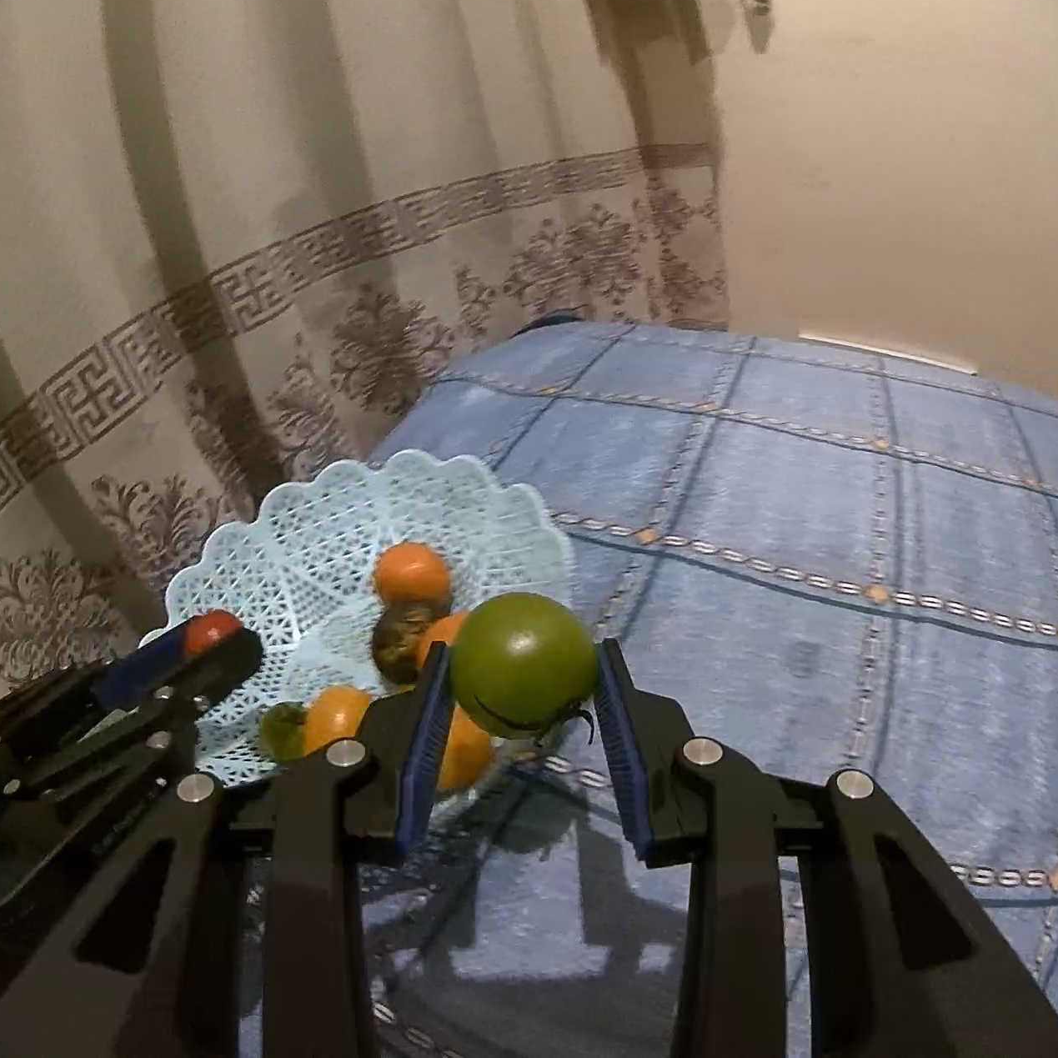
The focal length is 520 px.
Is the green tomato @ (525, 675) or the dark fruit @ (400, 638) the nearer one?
green tomato
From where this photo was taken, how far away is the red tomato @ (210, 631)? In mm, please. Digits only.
158
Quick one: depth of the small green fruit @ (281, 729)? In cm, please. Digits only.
19.2
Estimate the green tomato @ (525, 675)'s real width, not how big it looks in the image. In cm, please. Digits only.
3.3
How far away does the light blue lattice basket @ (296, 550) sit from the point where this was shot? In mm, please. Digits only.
276
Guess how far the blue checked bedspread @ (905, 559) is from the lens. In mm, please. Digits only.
213
